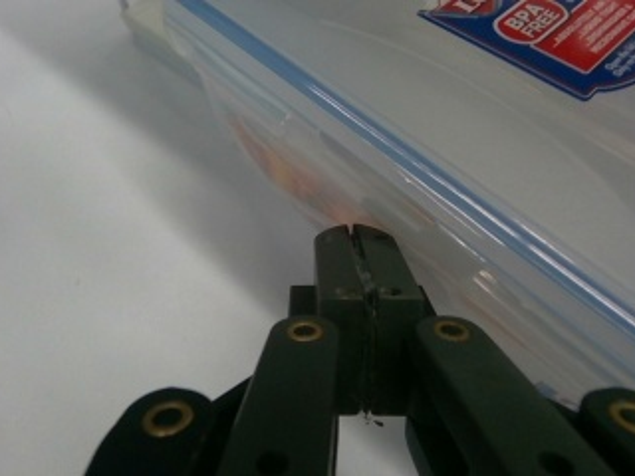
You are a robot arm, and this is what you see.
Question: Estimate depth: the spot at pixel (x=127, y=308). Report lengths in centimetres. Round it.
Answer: 16 centimetres

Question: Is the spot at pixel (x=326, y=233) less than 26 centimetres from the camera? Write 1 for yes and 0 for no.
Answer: 1

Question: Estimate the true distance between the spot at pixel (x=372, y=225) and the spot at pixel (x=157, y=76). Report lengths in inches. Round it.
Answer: 6 inches

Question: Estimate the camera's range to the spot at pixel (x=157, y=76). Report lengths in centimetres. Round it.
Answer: 22 centimetres

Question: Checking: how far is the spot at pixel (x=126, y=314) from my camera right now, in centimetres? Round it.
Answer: 16 centimetres

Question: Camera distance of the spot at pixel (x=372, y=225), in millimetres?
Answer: 131 millimetres

